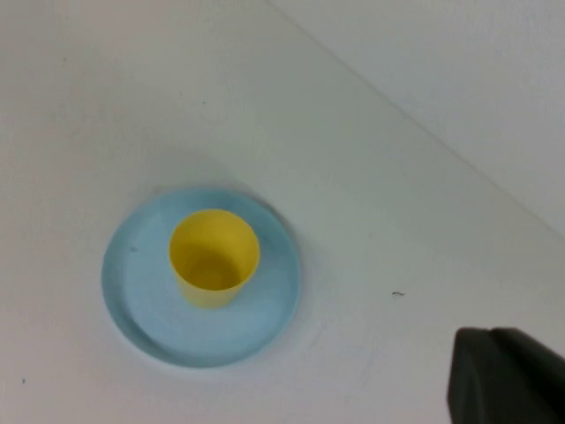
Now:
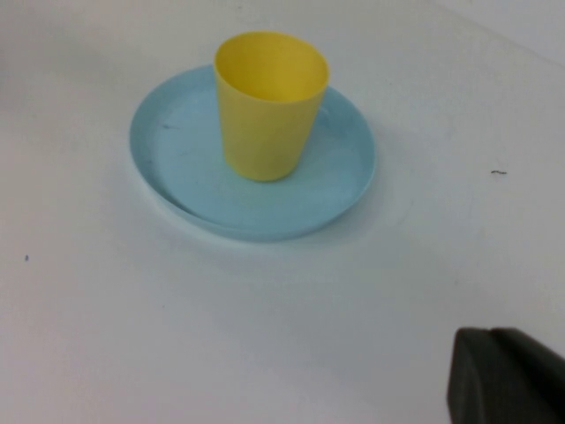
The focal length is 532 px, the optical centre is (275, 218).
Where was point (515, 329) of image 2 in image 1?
on the gripper
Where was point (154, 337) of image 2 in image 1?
out of view
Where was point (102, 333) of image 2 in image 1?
out of view
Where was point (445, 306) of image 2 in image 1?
out of view
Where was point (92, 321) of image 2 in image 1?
out of view
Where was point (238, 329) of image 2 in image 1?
out of view
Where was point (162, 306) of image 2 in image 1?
out of view
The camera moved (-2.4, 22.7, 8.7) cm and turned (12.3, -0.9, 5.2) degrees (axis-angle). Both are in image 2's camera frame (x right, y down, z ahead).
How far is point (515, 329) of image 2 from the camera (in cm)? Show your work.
Match in image 1: it moves with the camera, so can't triangulate
Depth: about 32.8 cm
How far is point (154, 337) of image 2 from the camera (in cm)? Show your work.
Match in image 1: out of view, so can't triangulate
Depth: about 30.1 cm
